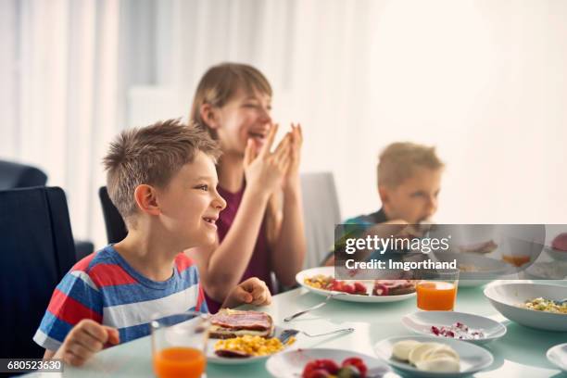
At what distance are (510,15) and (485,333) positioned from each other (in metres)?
1.85

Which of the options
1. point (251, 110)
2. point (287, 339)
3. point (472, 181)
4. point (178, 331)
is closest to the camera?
point (178, 331)

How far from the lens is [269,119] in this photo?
1876mm

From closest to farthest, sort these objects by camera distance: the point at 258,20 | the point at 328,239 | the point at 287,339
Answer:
the point at 287,339, the point at 328,239, the point at 258,20

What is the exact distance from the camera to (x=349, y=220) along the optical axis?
78.2 inches

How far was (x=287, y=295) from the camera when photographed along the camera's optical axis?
1.41 meters

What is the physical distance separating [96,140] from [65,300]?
9.17 ft

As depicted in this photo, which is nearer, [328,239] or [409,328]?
[409,328]

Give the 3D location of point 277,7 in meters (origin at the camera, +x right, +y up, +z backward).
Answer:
(-0.03, 0.93, -3.20)

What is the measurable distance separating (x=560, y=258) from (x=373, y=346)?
2.29 ft

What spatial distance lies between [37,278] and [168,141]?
0.38 m

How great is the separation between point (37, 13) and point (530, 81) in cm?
269

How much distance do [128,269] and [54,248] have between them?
20cm

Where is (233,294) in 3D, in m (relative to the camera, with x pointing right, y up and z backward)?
(-0.10, -0.22, -1.31)

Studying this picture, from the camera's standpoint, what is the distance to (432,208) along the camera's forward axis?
2.16 metres

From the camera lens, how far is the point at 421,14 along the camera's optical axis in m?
2.79

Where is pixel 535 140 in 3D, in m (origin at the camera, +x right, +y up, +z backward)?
(1.04, 0.20, -2.55)

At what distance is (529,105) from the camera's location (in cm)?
255

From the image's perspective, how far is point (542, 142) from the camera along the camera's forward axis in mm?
2537

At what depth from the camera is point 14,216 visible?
1.22 metres

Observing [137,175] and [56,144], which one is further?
[56,144]

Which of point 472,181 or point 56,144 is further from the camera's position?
point 56,144

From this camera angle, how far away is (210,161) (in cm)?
134
